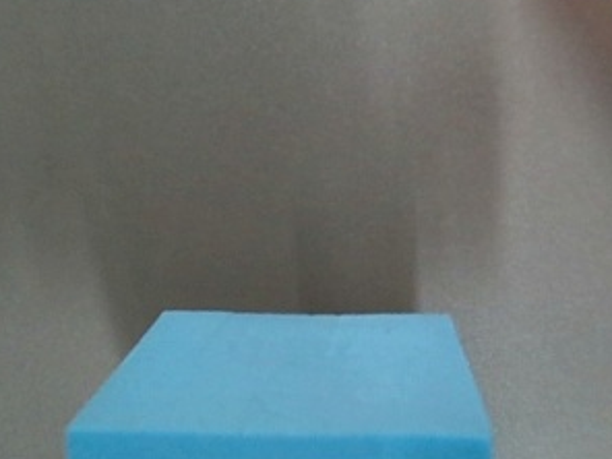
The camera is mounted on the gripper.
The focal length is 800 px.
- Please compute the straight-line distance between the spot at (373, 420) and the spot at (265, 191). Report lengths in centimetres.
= 8.5
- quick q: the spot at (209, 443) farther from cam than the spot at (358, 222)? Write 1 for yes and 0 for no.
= 0
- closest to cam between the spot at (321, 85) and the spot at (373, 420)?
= spot at (373, 420)
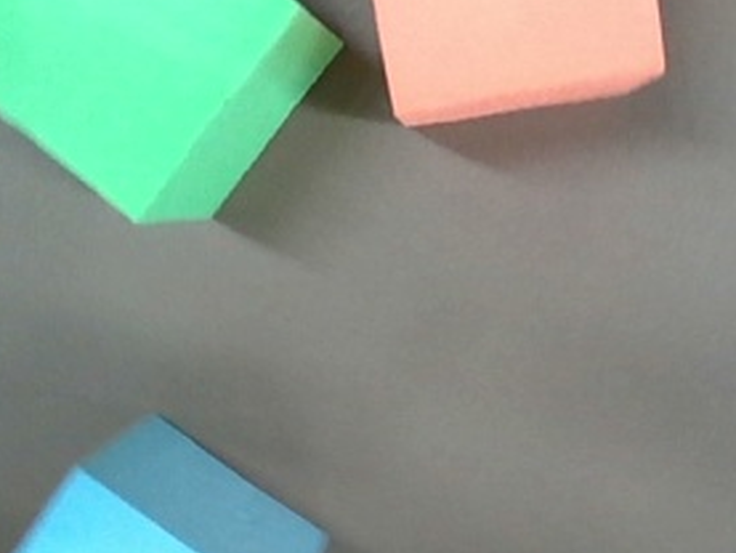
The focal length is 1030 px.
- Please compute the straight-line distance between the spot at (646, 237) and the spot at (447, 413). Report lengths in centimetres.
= 7.4
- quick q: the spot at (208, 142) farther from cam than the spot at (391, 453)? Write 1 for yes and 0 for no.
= 0
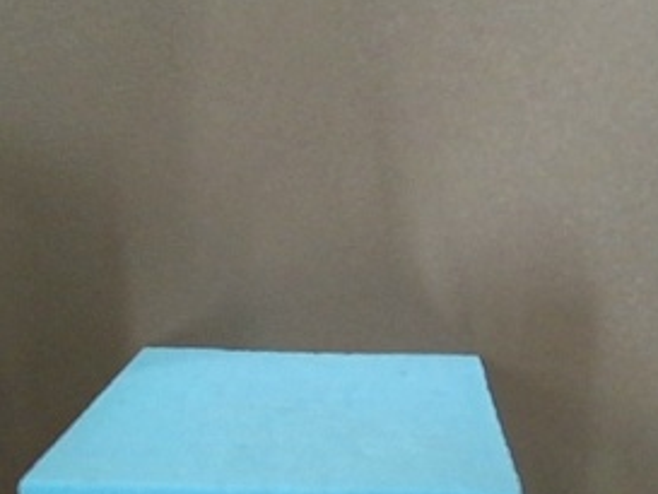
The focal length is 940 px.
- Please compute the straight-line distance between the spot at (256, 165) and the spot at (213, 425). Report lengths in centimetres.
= 5.2
